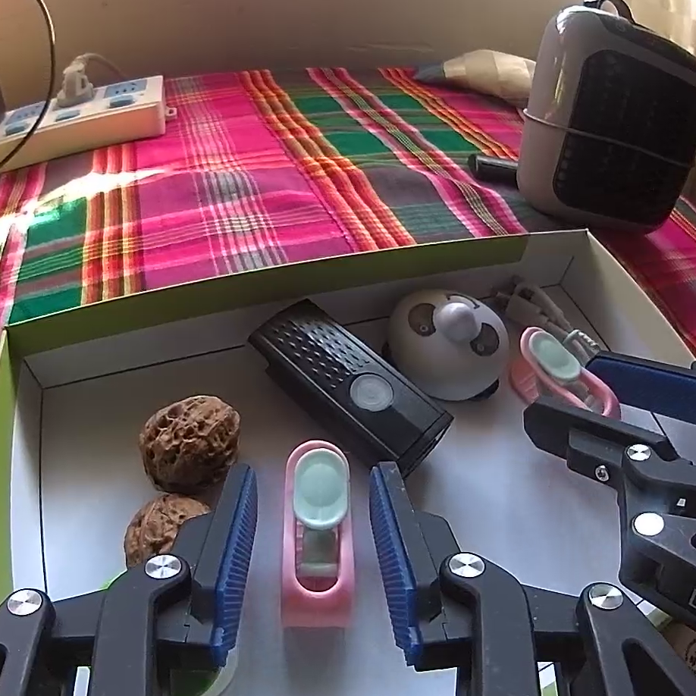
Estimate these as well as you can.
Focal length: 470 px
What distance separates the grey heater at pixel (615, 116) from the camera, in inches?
7.3

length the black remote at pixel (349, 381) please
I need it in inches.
2.6

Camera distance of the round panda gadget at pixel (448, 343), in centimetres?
15.6

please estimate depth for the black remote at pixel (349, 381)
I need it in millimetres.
139

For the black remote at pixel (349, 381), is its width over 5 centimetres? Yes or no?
No

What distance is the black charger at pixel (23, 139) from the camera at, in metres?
0.253

